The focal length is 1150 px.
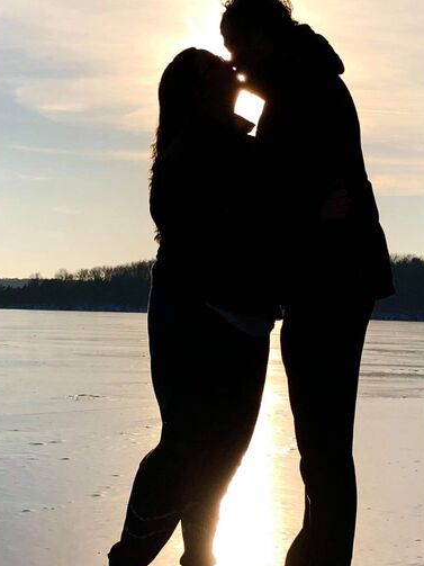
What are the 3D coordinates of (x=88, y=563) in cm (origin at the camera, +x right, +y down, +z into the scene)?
(-43, 98, 407)

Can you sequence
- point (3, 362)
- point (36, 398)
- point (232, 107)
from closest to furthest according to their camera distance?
point (232, 107)
point (36, 398)
point (3, 362)

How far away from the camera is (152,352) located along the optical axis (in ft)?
11.3

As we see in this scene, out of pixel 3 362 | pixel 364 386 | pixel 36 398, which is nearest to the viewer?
pixel 36 398

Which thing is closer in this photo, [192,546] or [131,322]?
[192,546]

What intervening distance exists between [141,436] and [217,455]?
488 centimetres

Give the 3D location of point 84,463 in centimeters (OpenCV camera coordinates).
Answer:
(-73, 103, 663)

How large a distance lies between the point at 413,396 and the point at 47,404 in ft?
13.6

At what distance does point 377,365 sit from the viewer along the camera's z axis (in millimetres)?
20390

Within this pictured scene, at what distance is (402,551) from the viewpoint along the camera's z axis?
433 centimetres

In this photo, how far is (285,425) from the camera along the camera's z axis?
9454 mm

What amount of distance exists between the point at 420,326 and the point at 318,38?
74.6 m

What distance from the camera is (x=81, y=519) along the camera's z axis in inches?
191

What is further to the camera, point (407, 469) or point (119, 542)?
point (407, 469)

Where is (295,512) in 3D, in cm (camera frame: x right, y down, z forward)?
(37, 103, 518)

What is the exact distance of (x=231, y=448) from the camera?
3.36m

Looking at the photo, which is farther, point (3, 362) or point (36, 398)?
point (3, 362)

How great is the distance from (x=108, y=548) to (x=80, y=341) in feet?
91.1

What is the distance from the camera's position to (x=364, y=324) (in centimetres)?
334

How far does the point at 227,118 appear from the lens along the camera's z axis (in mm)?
3244

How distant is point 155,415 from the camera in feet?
32.1

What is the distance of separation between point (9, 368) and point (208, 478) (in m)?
13.8

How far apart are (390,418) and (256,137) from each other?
22.9ft
